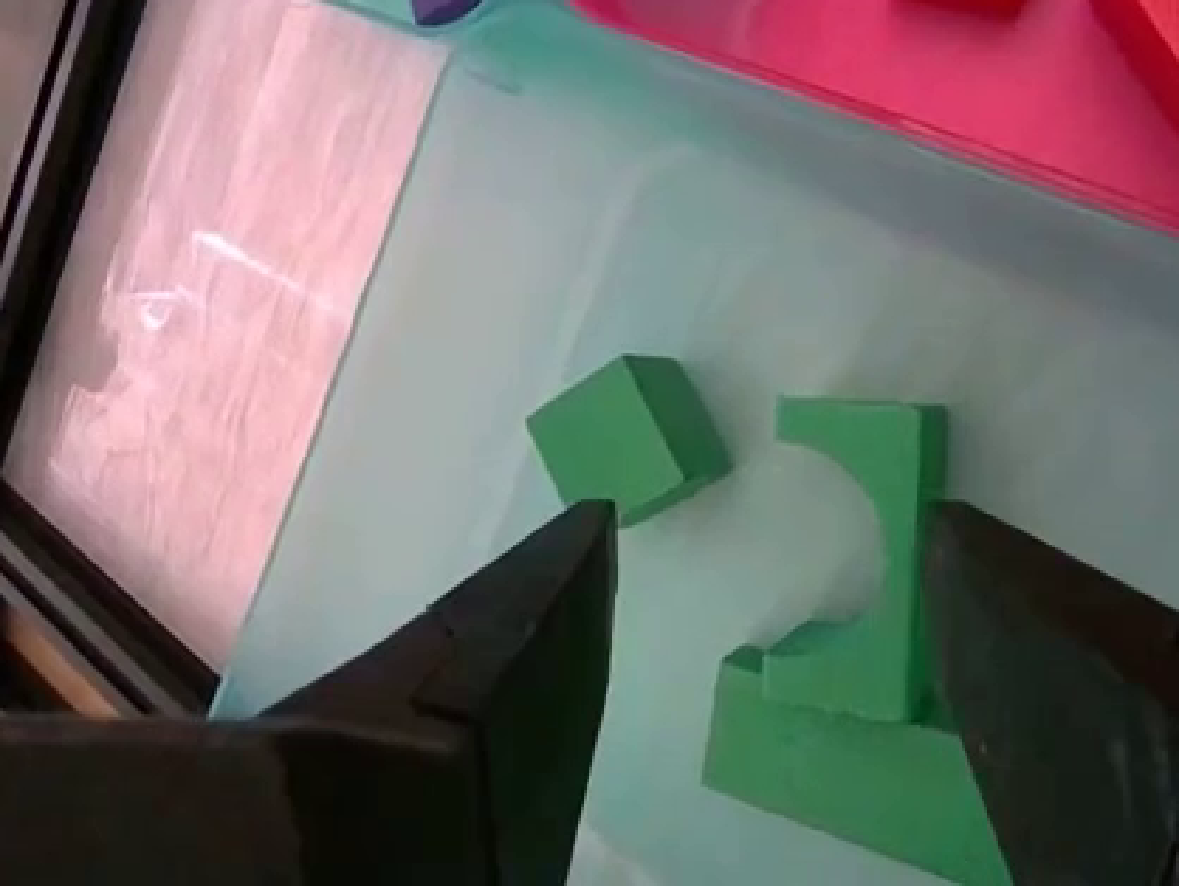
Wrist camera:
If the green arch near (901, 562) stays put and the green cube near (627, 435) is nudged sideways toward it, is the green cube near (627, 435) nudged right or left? right
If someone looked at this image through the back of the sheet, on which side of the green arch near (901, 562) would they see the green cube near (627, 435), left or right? right
